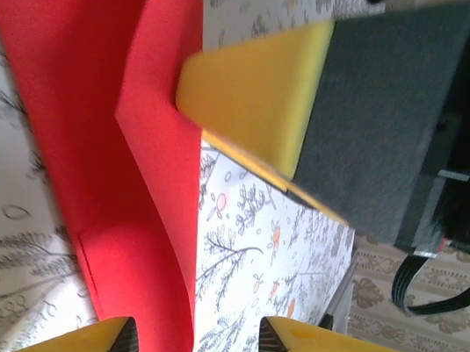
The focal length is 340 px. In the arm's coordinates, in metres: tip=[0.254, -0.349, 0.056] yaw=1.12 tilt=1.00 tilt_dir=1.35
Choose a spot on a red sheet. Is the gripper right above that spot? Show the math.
Red sheet: at (112, 182)
Spot straight below the gripper: (111, 298)
Gap right in the picture ≈ 0.000 m
Gap up in the picture ≈ 0.038 m
Picture right, in the arm's axes = (cos(yaw), sin(yaw)) = (cos(1.12), sin(1.12)) = (0.436, 0.900)
Picture up, in the arm's axes = (-sin(yaw), cos(yaw)) = (-0.900, 0.436)
Move = gap right · picture right + gap up · picture up = 0.000 · (0.436, 0.900) + 0.038 · (-0.900, 0.436) = (-0.034, 0.017) m
Goal = tip + move = (0.254, -0.349) + (-0.034, 0.017) = (0.220, -0.332) m
Distance to move = √((-0.034)² + 0.017²) = 0.038 m
Lined up (within 0.02 m)? 0.038 ≥ 0.02, so no
